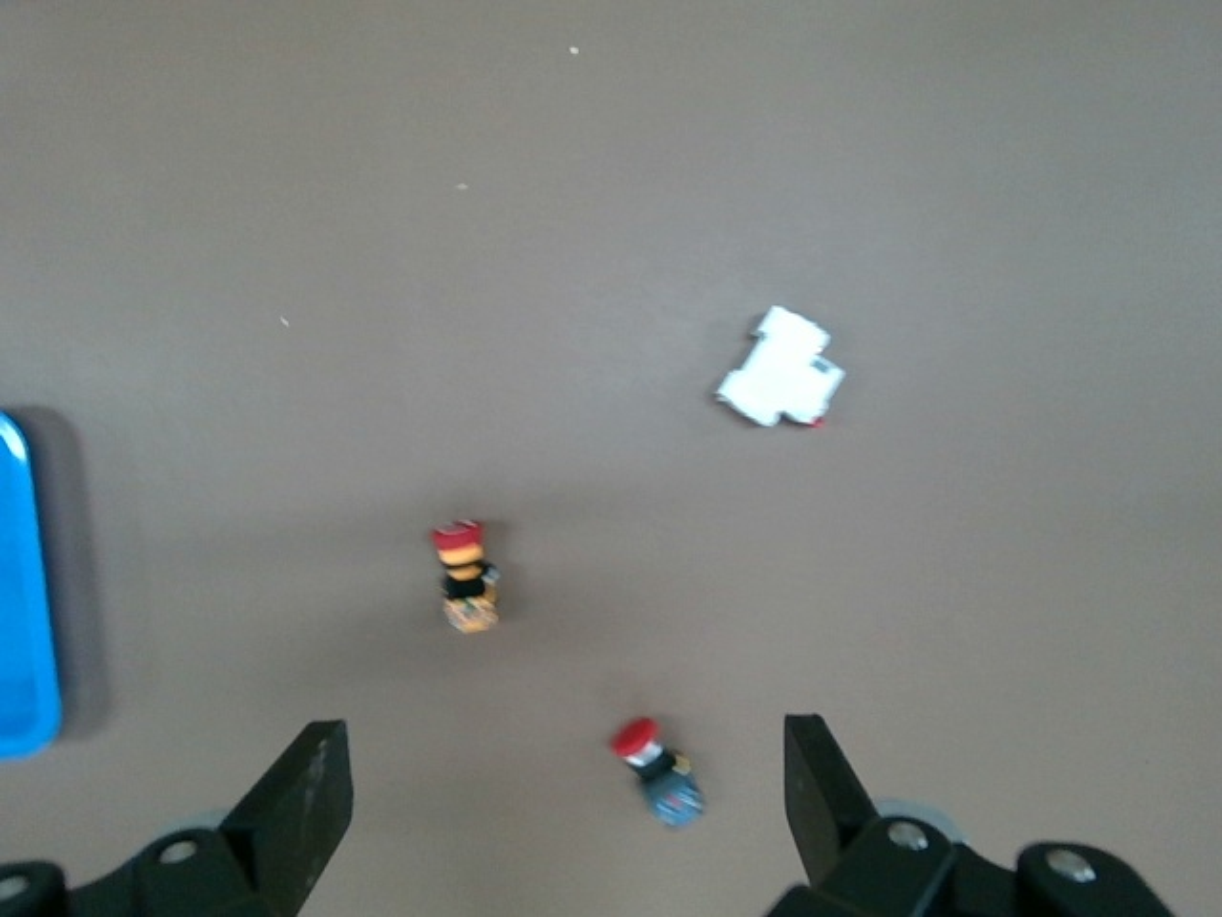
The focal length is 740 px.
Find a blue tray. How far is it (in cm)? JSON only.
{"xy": [31, 715], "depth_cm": 56.4}
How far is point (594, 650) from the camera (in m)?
0.574
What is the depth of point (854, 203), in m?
0.545
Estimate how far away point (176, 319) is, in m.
0.552
